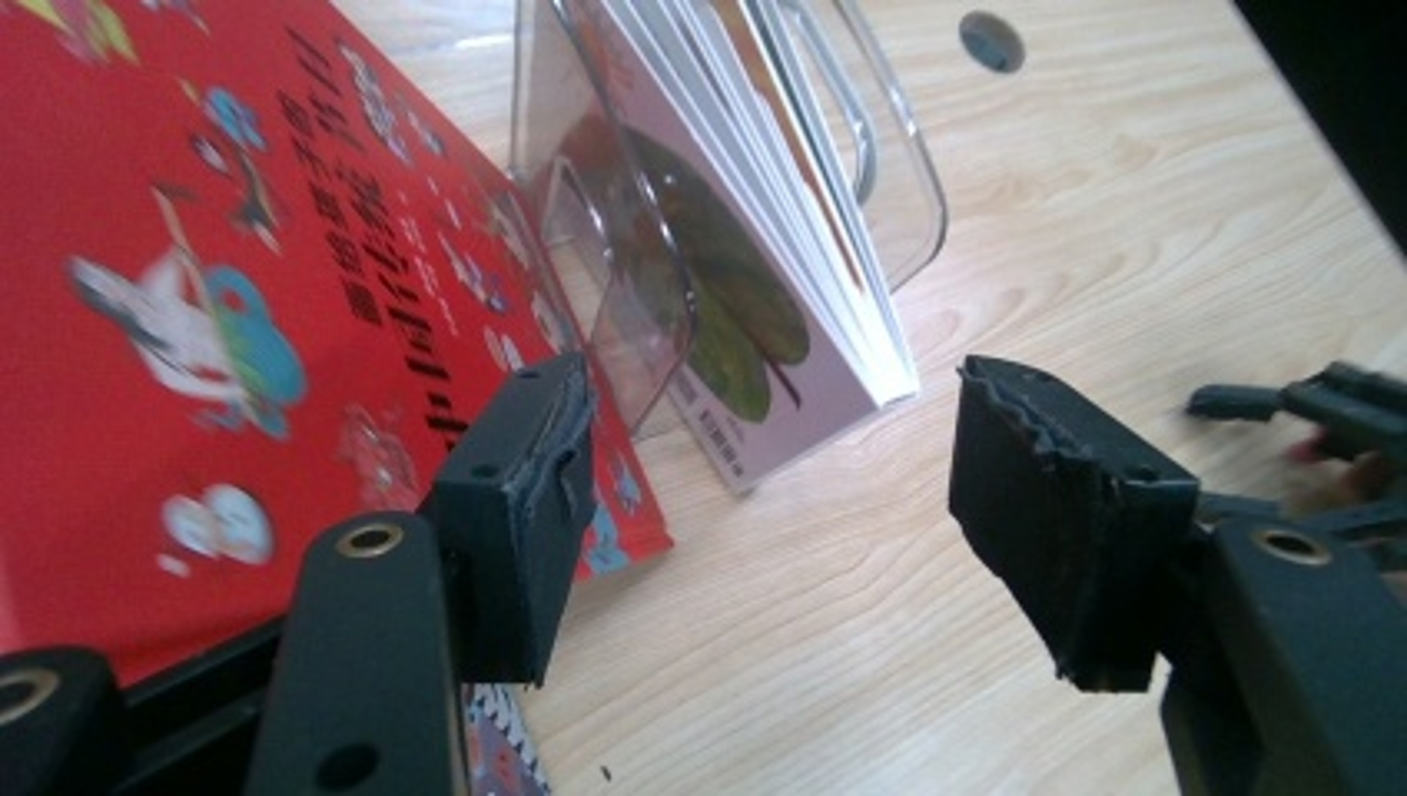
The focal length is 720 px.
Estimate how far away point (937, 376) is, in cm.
37.3
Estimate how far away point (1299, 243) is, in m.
0.489
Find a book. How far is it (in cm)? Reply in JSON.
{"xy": [701, 124], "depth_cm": 21.3}
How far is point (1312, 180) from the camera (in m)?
0.516
